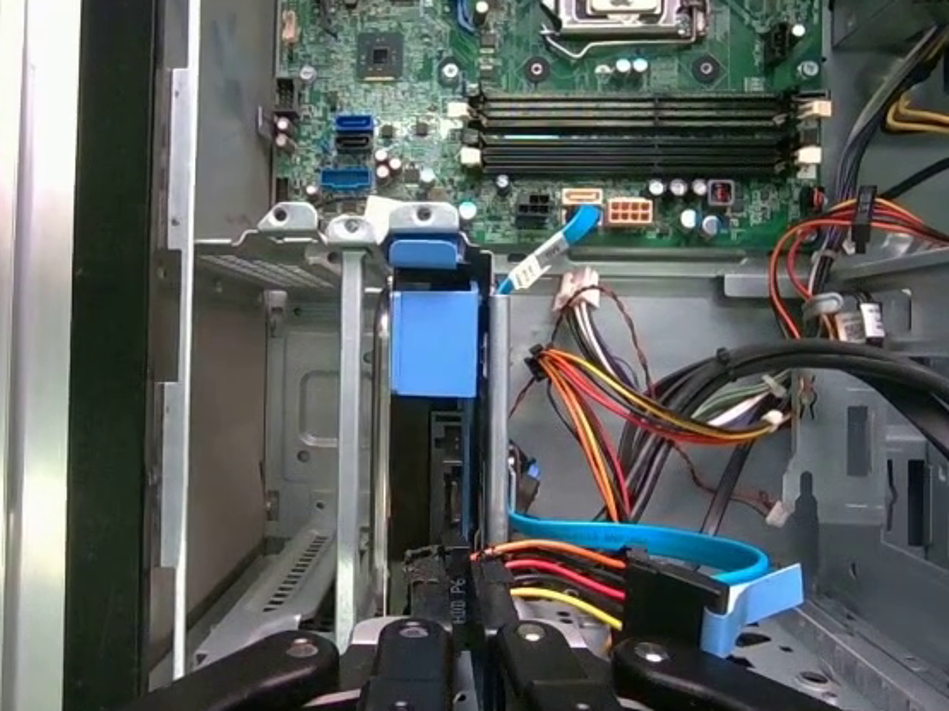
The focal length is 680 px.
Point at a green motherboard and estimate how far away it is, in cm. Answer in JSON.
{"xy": [418, 29], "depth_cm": 31.0}
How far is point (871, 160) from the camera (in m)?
0.302
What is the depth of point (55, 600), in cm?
33.6
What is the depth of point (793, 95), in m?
0.282
